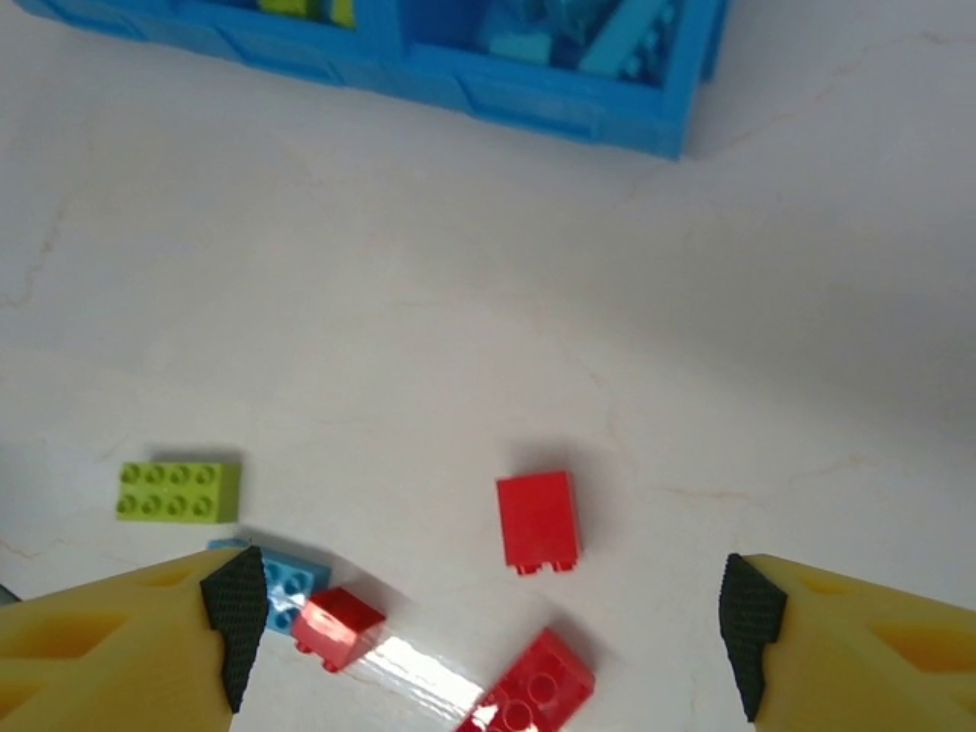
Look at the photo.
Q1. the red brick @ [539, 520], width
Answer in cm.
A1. 3.4 centimeters

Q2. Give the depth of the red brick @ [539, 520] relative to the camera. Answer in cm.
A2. 25.9 centimeters

